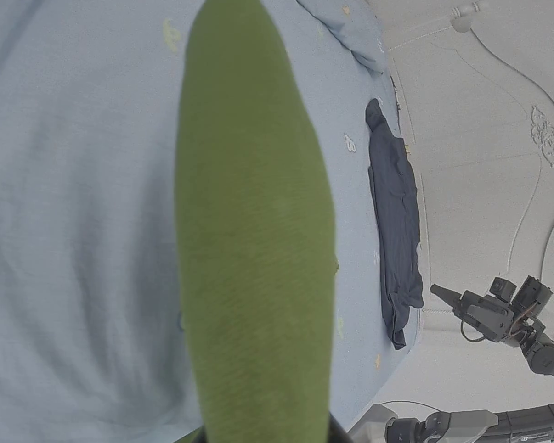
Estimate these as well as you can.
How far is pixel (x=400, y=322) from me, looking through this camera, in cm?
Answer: 51 centimetres.
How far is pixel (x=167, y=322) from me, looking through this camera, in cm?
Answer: 17 centimetres.
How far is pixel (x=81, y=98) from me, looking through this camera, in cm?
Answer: 14 centimetres.
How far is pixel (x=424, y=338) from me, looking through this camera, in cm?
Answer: 76 centimetres.
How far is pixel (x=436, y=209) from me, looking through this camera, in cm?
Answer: 82 centimetres.
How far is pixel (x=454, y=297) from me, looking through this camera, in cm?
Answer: 34 centimetres.
